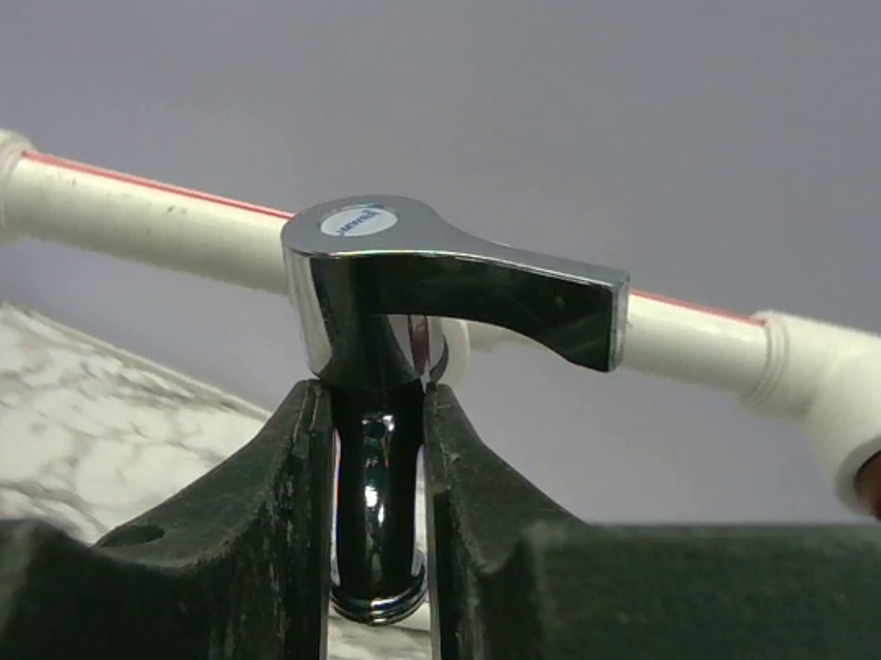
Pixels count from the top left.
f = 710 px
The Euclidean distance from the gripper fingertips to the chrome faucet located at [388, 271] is 0.03 metres.
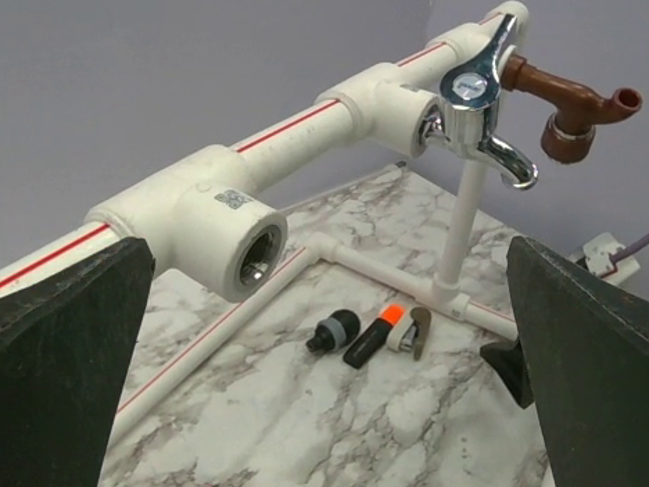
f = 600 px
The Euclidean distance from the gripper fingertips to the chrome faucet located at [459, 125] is 0.17 metres.
